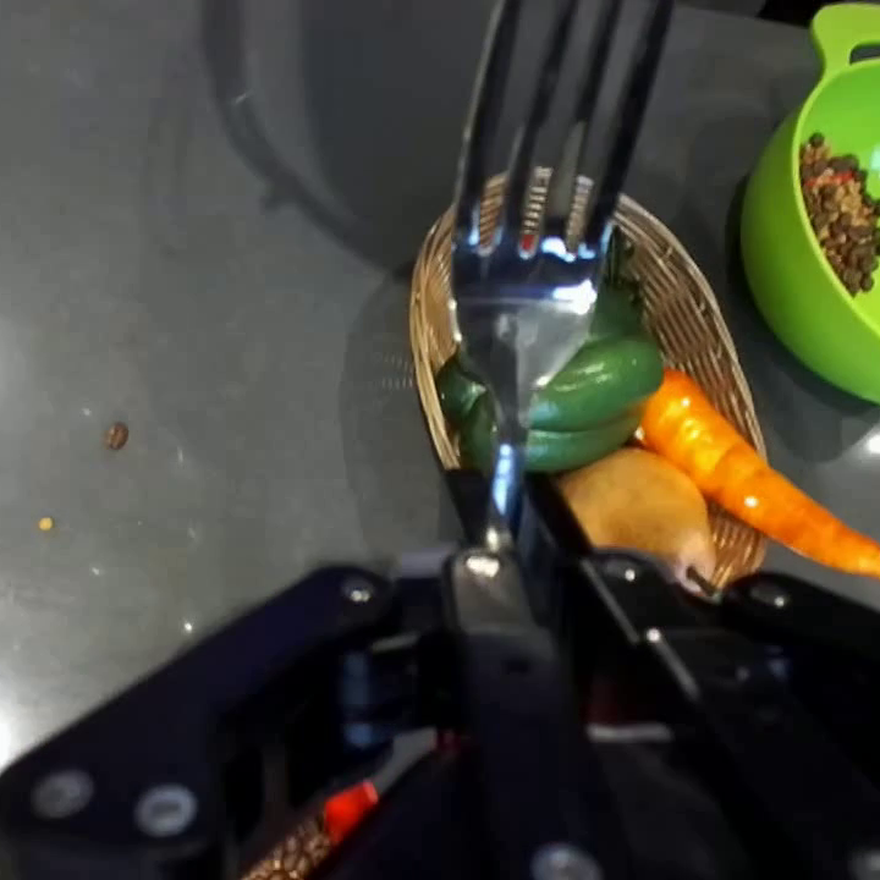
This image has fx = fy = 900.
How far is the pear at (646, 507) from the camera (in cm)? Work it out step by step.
Physical span ~ 7.2 cm
Opposite edges: (559, 477), (712, 530)
Apparent span = sqrt((712 - 559)**2 + (530 - 477)**2) = 162 px
Depth = focal length * physical span / apparent span = 900 * 7.2 / 162 = 40.0 cm
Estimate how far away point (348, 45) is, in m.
0.50
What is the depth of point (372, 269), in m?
0.47
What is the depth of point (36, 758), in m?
0.09
